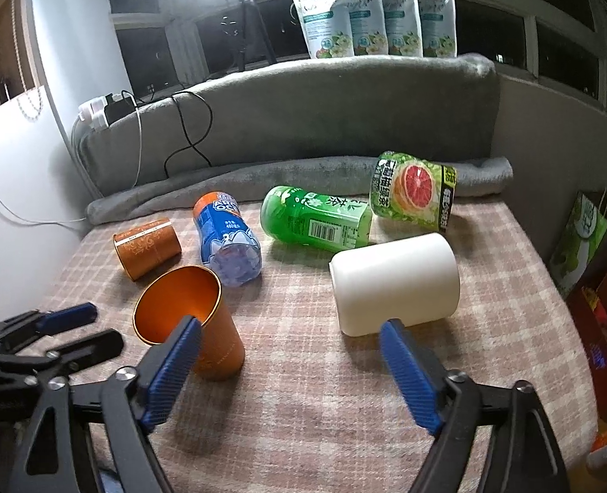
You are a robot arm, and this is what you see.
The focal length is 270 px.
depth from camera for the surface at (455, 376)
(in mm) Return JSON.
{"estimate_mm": 71}
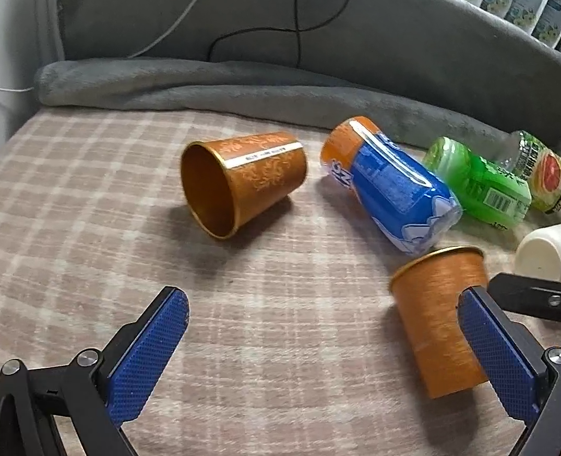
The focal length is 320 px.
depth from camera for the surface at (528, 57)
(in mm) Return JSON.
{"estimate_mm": 297}
